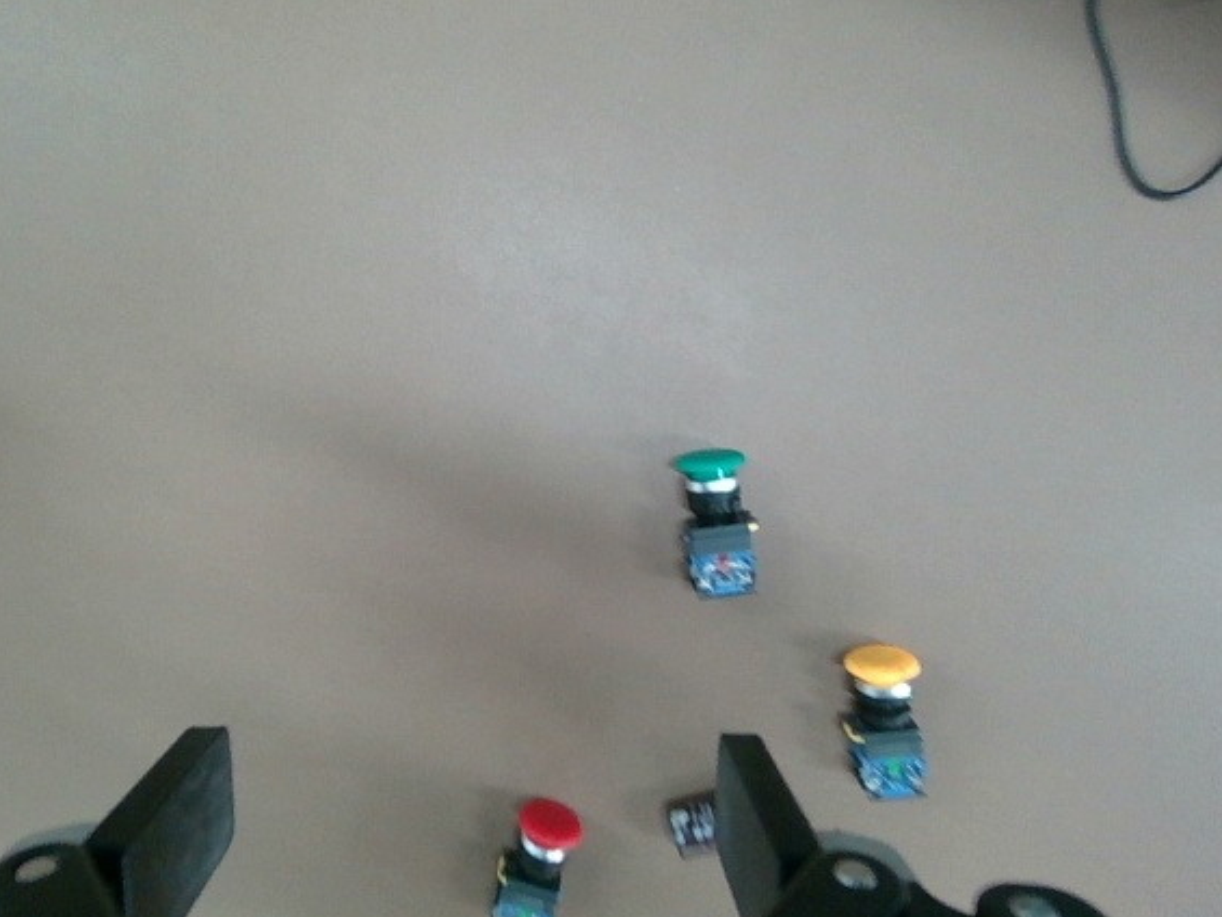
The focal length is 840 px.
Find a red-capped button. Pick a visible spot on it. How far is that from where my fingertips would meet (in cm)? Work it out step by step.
Where the fingertips would meet: at (482, 755), depth: about 16.4 cm
Red-capped button: at (548, 825), depth: about 48.4 cm
Forward = object depth - fingertip depth = 48.4 - 16.4 = 32.0 cm
Right of the fingertips: about 1.7 cm
Down from the fingertips: about 15.7 cm
Straight-line distance = sqrt(forward^2 + right^2 + down^2) = sqrt(32.0^2 + 1.7^2 + 15.7^2) = 35.7 cm
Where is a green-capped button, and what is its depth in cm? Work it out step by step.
Location: (716, 463)
Edges: (678, 470), (744, 459)
Span in pixels = sqrt((744 - 678)^2 + (470 - 459)^2) = 67 px
Physical span: about 3.6 cm
Depth = focal length * physical span / span in pixels = 840 * 3.6 / 67 = 45.1 cm
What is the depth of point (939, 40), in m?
0.451
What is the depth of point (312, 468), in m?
0.495
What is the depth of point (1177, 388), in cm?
46.0
